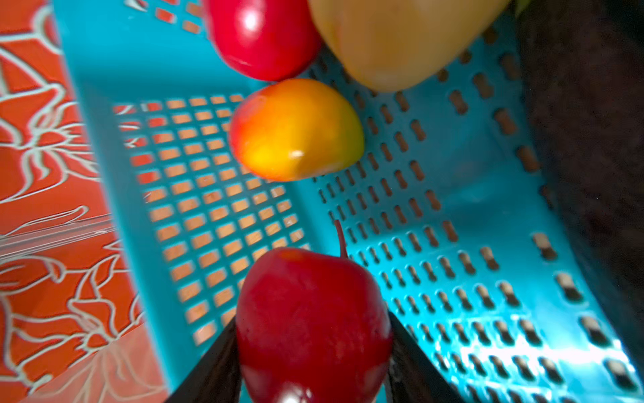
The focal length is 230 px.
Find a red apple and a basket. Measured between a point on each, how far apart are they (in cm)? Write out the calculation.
Red apple: pixel (316, 336), depth ≈ 6.7 cm
Basket: pixel (452, 227), depth ≈ 10.5 cm
Difference in the image plane ≈ 6.9 cm
Depth difference = 10.5 − 6.7 = 3.8 cm
Distance = √(difference in the image plane² + depth difference²) = √(6.9² + 3.8²) = 7.9 cm
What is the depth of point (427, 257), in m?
0.116
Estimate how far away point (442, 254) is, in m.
0.111
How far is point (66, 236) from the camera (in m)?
0.534
